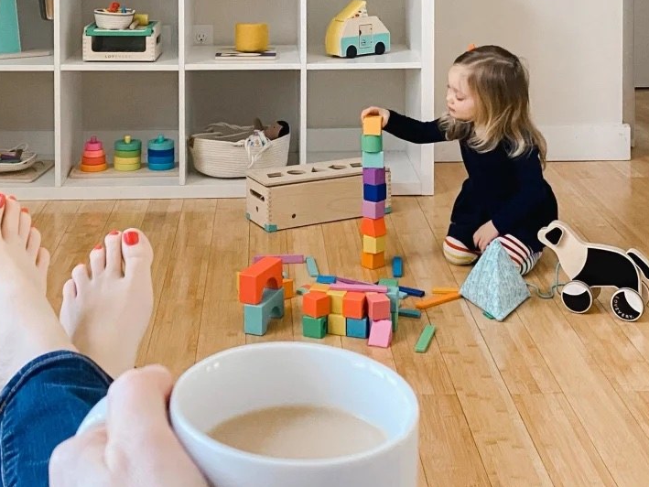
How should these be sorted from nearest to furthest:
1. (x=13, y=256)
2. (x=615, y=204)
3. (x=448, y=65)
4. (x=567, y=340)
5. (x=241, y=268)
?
(x=13, y=256)
(x=567, y=340)
(x=241, y=268)
(x=615, y=204)
(x=448, y=65)

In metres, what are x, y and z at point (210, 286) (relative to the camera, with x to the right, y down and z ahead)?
(-0.23, 0.09, 2.52)

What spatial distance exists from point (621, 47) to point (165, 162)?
144 cm

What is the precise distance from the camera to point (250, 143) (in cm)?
335

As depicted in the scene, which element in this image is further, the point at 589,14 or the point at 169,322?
the point at 589,14

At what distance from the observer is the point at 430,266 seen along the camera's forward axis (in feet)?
8.90

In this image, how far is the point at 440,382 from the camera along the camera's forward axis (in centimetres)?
200

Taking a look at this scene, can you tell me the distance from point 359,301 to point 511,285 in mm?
328

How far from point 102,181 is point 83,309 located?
2.13 m

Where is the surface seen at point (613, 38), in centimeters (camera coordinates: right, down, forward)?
(88, -62, 386)

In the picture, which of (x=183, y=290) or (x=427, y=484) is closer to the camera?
(x=427, y=484)

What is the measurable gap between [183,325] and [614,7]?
2128mm

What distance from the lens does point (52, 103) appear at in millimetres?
3763

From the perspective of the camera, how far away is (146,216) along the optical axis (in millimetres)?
3145

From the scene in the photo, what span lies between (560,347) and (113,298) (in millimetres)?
1077

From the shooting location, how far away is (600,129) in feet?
12.8

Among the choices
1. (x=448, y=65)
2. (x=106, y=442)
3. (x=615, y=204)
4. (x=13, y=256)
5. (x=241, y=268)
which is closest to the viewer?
(x=106, y=442)

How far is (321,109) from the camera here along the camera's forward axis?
3864 millimetres

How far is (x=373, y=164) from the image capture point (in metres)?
2.68

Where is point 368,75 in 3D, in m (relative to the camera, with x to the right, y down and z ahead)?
(0.13, -0.52, 3.85)

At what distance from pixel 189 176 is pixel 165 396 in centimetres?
291

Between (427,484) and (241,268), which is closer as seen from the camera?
(427,484)

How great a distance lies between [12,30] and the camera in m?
3.42
